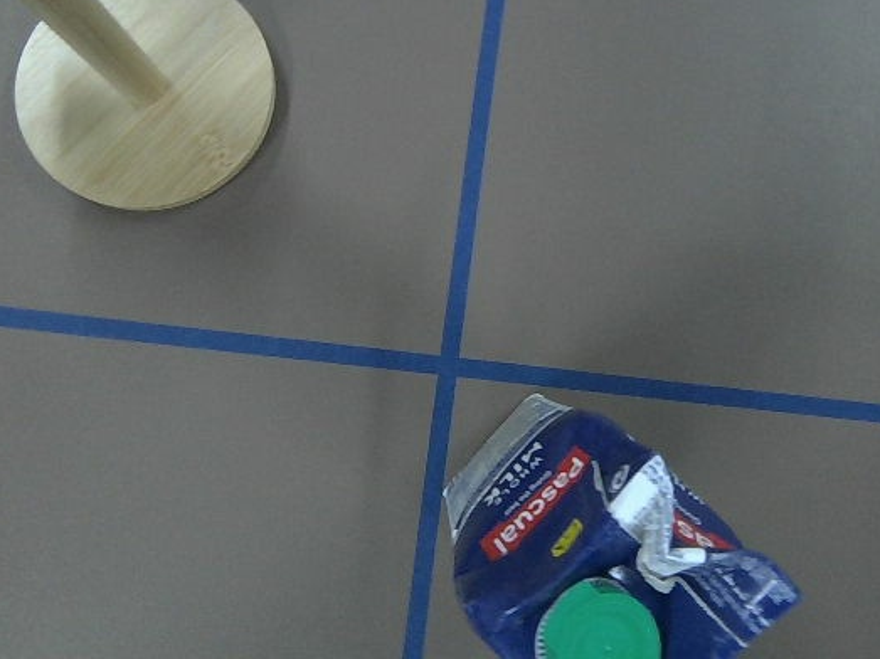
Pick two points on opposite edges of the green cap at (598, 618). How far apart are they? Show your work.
Physical size ≈ 3.1 cm
Edges: (542, 618), (653, 618)
Size in pixels = 653 − 542 = 111 px
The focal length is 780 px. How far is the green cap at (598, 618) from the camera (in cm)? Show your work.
Depth = focal length × physical size / size in pixels = 780 × 3.1 / 111 = 21.8 cm
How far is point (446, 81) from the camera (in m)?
0.424
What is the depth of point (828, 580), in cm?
41.1
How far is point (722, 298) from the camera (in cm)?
42.4
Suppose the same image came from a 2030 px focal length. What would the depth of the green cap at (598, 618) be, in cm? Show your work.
Depth = focal length × physical size / size in pixels = 2030 × 3.1 / 111 = 56.7 cm
